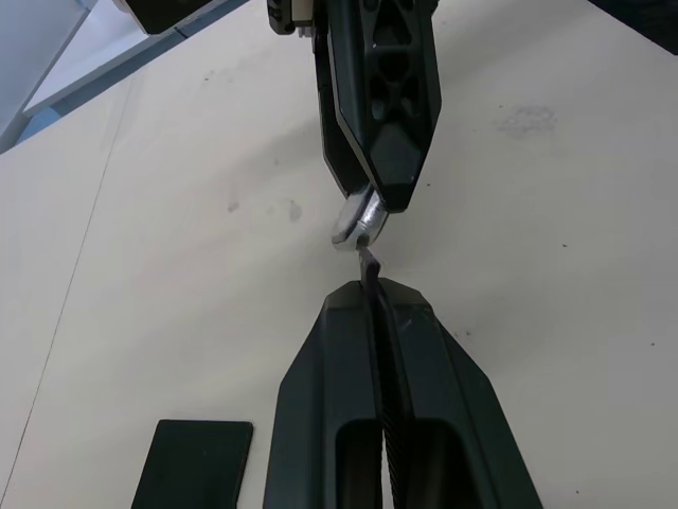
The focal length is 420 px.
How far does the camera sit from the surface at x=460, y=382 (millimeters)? Approximately 66mm
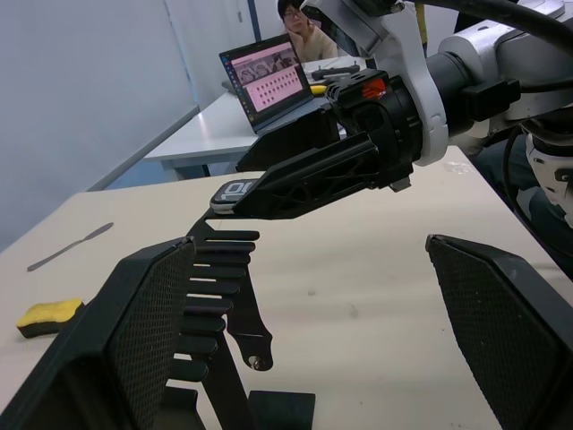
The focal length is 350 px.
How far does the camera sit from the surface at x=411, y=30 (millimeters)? Approximately 165mm
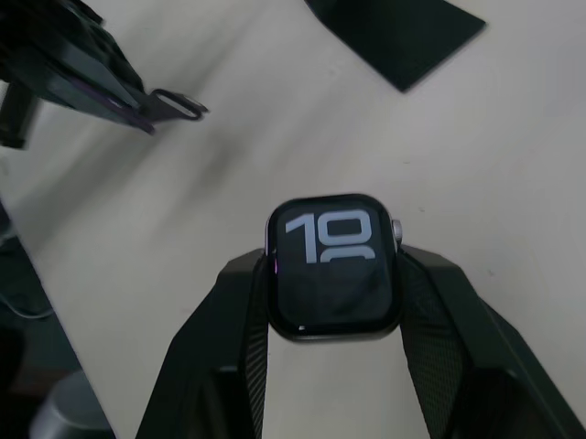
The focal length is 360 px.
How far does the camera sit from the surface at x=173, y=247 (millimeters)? Approximately 231mm
